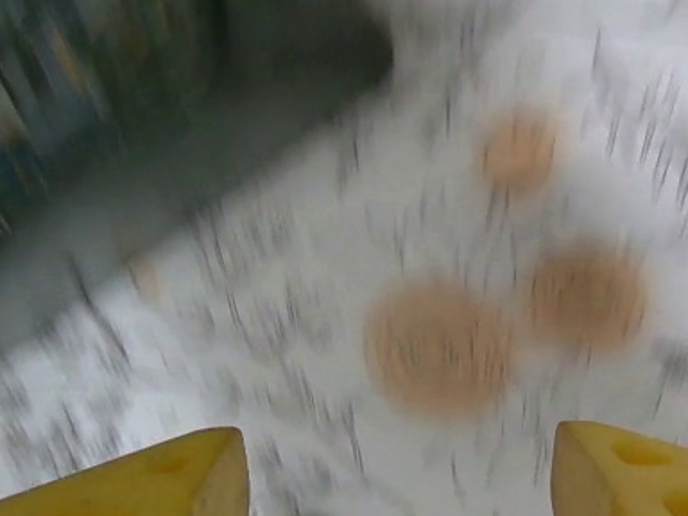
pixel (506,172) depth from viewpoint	169 mm
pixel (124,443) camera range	232 mm
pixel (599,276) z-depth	165 mm
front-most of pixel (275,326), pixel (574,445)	Pixel (574,445)
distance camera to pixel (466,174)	173 mm
